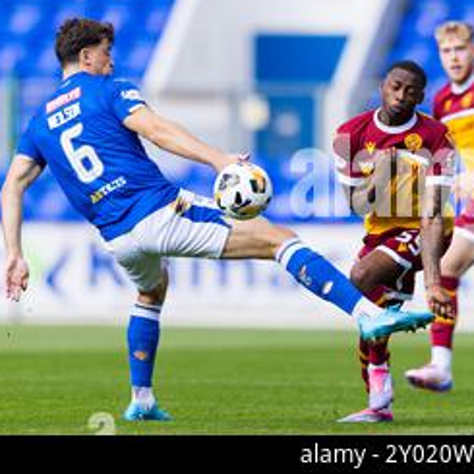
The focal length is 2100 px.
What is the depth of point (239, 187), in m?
9.58
